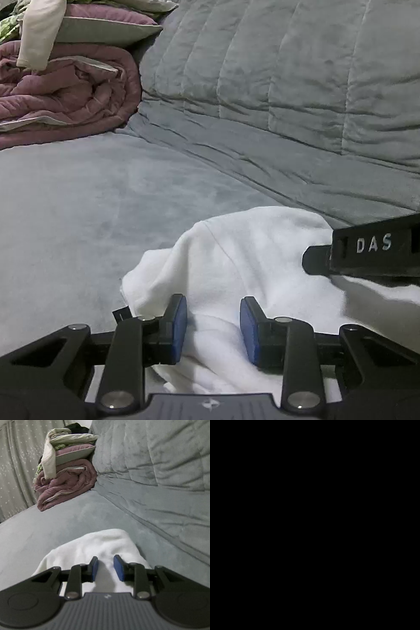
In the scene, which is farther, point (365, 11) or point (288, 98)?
point (288, 98)

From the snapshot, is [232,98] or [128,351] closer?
[128,351]

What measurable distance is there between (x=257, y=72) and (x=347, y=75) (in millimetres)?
182

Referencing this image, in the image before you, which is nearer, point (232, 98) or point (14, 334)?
point (14, 334)

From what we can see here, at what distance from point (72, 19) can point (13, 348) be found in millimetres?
852

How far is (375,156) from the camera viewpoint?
0.36 metres

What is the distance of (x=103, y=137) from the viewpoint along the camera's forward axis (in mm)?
819

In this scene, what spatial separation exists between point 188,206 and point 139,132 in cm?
49.2

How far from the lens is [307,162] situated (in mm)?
423

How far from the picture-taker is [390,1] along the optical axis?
31.8 centimetres

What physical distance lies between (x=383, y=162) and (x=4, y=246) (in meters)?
0.45

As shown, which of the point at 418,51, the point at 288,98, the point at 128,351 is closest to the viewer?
the point at 128,351

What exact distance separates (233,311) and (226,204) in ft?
0.84

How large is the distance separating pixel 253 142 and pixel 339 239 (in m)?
0.40

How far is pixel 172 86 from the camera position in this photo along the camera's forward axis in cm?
75.1

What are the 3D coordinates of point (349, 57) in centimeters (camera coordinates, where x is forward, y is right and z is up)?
(37.2, 19.4, 21.6)

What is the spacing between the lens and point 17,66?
2.313ft

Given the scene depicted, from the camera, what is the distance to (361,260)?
11.8cm

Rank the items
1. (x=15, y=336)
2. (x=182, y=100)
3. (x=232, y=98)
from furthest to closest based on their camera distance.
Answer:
(x=182, y=100) → (x=232, y=98) → (x=15, y=336)

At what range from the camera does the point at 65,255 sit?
0.27m

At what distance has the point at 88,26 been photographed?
2.443ft

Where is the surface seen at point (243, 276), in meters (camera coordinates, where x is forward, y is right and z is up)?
(0.179, 0.019, -0.038)

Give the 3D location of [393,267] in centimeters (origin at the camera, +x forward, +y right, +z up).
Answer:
(9.9, 6.7, -2.0)
